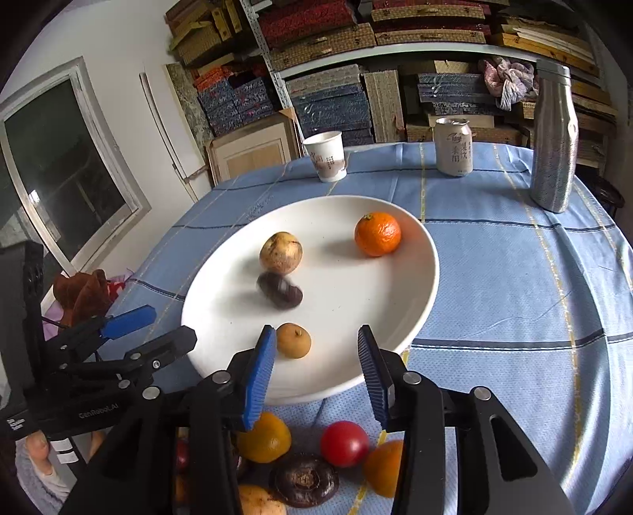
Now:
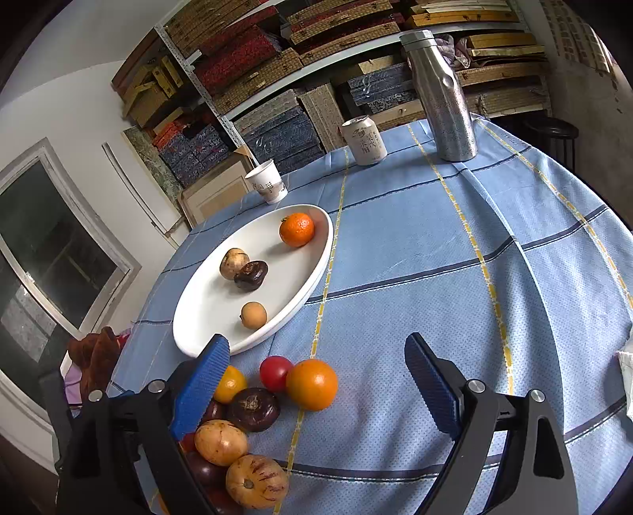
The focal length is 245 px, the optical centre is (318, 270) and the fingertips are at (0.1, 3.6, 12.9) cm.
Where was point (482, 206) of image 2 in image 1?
[578, 279]
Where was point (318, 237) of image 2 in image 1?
[405, 254]
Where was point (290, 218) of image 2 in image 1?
[376, 219]
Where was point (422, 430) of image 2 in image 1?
out of view
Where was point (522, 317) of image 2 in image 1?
[594, 417]
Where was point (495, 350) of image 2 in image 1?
[567, 445]
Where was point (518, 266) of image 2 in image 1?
[603, 364]
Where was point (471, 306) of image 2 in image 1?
[559, 395]
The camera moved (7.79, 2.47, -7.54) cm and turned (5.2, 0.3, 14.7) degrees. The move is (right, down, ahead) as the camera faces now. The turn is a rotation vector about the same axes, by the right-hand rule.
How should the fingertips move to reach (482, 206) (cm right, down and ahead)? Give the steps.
Same point in image 1: (578, 279)
Lens distortion: too large to triangulate
Depth by eye ≈ 21.4 cm
Right of the camera ≈ 17.8 cm
Down from the camera ≈ -6.9 cm
Offset = (right, down, depth) - fingertips = (17.8, -6.9, 21.4) - (0.1, 3.6, 12.9) = (17.7, -10.5, 8.5) cm
Is that point where the fingertips would close? no
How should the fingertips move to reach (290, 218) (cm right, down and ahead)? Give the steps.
Same point in image 1: (376, 219)
Lens distortion: small
Without the rotation = (376, 219) rotated by (-5.2, -0.3, -14.7) degrees = (362, 229)
Parallax in x = 362 - 290 = 72 px
Pixels from centre = 362 - 318 = 44 px
Depth = (focal length · move right - pixels from centre · move ahead) / parallax = (245 · 7.79 - 44 · (-7.54)) / 72 = (1908.55 - (-331.76)) / 72 = 2240.31 / 72 = 31.1 cm
Right of the camera = (x - centre x) · depth / focal length = (290 - 318) · 31.1 / 245 = -3.6 cm
Down from the camera = (y - centre y) · depth / focal length = (218 - 270) · 31.1 / 245 = -6.6 cm
Offset = (right, down, depth) - fingertips = (-3.6, -6.6, 31.1) - (0.1, 3.6, 12.9) = (-3.7, -10.2, 18.2) cm
Is that point where the fingertips would close? no
